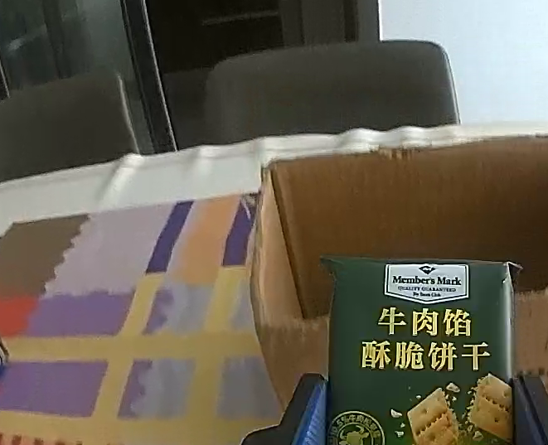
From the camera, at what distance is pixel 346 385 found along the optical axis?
0.114 m

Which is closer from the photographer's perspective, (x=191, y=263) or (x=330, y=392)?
(x=330, y=392)

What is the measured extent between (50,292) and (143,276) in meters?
0.120

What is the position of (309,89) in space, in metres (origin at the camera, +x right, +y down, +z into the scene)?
(0.046, -0.193, 0.728)

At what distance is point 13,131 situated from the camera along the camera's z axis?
890mm

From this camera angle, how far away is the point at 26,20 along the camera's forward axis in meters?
1.589

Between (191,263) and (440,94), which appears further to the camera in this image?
(440,94)

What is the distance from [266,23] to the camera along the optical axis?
10.451 feet

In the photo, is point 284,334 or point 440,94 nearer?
point 284,334

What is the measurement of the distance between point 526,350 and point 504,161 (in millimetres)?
147

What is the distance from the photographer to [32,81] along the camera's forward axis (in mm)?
1721

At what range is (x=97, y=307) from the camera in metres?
0.492

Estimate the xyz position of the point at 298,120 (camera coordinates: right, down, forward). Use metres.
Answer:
(0.031, -0.148, 0.737)

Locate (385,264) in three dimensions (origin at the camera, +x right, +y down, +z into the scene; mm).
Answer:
(27, 10, 123)

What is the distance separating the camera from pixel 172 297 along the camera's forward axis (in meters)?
0.482

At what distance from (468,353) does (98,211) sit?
2.041 feet

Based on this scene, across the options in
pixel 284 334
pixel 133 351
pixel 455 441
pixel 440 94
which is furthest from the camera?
pixel 440 94

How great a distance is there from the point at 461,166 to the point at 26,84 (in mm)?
1851

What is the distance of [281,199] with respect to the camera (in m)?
0.343

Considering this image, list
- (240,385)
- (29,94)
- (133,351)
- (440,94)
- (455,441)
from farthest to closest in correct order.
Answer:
(29,94) > (440,94) > (133,351) > (240,385) > (455,441)

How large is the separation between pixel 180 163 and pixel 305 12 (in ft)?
3.402

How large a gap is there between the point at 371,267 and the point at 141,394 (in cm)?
32.5

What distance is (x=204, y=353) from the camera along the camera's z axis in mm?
413
